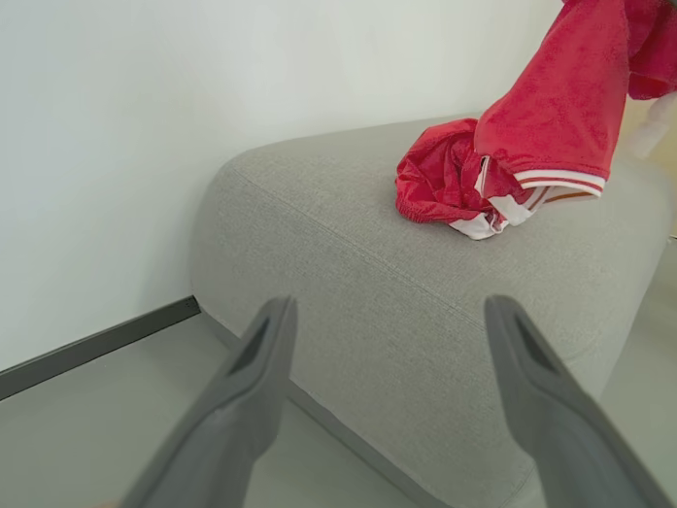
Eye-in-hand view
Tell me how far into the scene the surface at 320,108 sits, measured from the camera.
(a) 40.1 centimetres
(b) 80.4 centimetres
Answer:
b
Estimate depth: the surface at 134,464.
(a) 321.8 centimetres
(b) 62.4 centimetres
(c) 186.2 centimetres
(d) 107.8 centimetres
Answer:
b
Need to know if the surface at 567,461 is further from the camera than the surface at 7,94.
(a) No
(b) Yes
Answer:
a
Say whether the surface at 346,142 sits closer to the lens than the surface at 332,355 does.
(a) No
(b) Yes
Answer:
a
